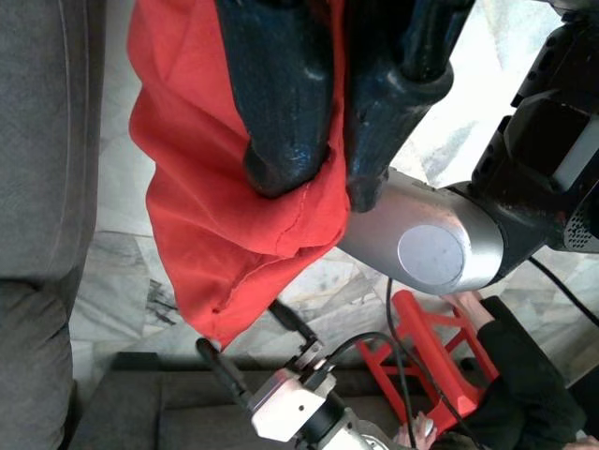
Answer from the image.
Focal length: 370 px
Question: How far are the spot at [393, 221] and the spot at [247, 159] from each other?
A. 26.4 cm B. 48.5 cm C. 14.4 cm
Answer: A

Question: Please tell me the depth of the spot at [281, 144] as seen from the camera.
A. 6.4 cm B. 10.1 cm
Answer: A

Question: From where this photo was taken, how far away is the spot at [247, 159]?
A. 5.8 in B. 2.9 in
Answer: B

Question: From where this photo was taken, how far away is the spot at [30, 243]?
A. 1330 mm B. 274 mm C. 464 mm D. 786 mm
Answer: C

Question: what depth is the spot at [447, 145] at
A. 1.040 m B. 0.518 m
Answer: A

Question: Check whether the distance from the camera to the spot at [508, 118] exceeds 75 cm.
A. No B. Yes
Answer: A

